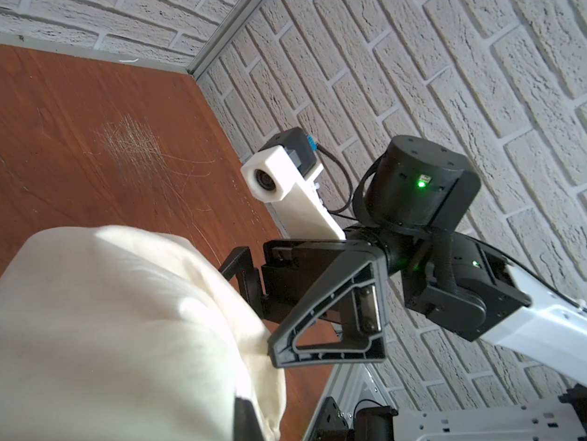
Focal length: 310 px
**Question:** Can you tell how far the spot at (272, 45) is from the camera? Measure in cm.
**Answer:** 73 centimetres

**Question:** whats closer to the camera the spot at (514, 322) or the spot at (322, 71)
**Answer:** the spot at (514, 322)

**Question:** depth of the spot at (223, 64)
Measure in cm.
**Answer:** 78 centimetres

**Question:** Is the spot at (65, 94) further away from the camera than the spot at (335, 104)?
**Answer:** no

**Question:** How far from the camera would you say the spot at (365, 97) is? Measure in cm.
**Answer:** 69 centimetres

